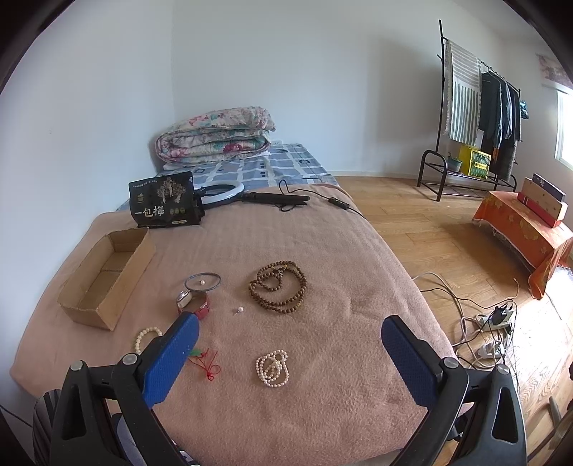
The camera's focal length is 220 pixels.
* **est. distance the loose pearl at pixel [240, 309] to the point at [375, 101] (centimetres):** 198.1
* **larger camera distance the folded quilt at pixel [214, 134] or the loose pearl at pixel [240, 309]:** folded quilt
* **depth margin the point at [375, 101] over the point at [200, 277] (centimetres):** 107.2
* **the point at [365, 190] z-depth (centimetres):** 162.1
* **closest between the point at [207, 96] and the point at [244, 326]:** point at [244, 326]
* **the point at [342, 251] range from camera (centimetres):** 47.4
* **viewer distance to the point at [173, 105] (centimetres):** 133.4
